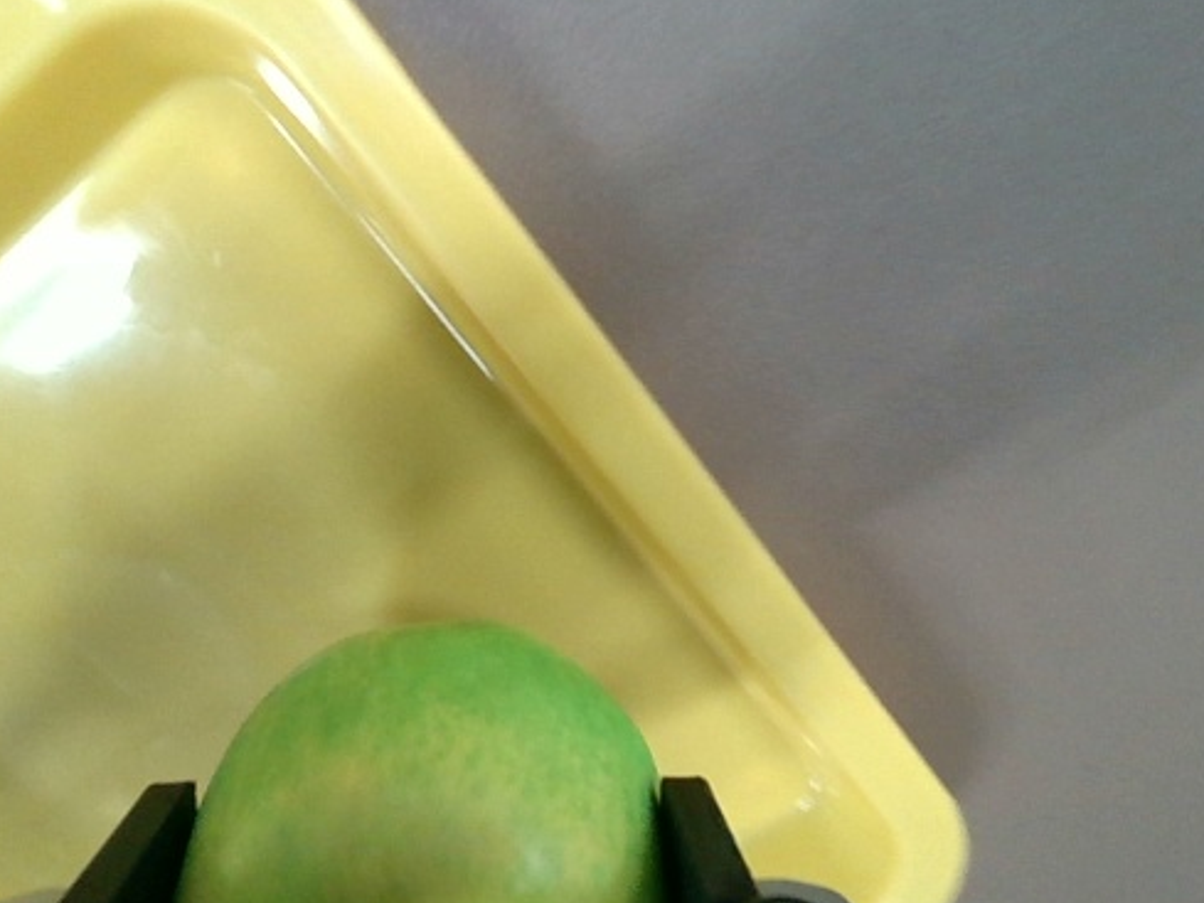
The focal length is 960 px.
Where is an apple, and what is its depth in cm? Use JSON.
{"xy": [419, 845], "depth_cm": 12.6}
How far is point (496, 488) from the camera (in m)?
0.194
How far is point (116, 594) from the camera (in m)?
0.205
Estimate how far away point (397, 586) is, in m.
0.205
